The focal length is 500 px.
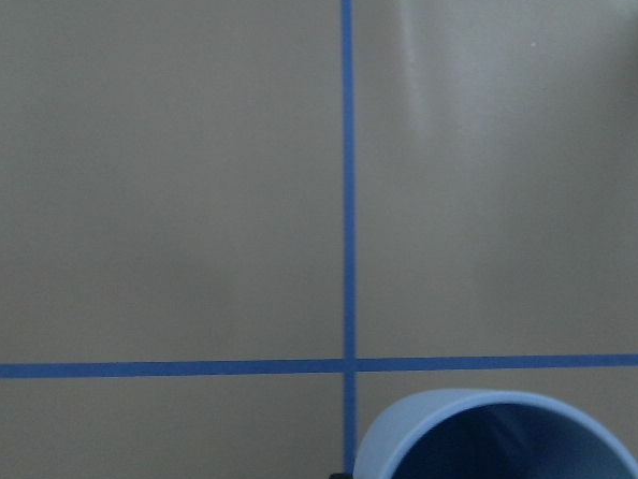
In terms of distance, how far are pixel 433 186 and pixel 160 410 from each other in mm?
285

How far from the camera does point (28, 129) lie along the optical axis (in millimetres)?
399

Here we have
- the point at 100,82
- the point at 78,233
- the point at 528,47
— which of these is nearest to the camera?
the point at 78,233

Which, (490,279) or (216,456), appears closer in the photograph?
(216,456)

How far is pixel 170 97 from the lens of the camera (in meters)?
0.423

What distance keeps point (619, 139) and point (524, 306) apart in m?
0.202

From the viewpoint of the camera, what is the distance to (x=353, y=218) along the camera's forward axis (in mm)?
421

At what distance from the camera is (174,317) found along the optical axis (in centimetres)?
38.1

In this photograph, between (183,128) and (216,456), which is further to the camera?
(183,128)

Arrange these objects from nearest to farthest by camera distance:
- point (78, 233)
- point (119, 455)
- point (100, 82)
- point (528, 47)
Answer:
point (119, 455) < point (78, 233) < point (100, 82) < point (528, 47)

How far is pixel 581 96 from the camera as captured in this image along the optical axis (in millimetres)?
486

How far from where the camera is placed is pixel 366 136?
441mm

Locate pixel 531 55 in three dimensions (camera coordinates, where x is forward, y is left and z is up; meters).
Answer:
(0.489, -0.209, 0.182)

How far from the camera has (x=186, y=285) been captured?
388 millimetres

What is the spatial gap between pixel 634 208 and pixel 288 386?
0.359 m

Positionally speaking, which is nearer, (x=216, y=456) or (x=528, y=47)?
(x=216, y=456)

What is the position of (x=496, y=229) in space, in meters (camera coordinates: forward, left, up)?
(0.438, -0.156, 0.009)

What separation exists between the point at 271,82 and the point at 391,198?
0.482ft

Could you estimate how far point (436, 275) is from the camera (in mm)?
419

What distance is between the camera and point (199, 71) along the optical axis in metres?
0.432

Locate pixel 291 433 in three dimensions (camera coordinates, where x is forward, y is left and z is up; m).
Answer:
(0.372, 0.020, -0.144)

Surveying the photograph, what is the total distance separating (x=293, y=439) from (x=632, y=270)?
33.5 centimetres

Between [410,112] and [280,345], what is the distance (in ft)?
0.778
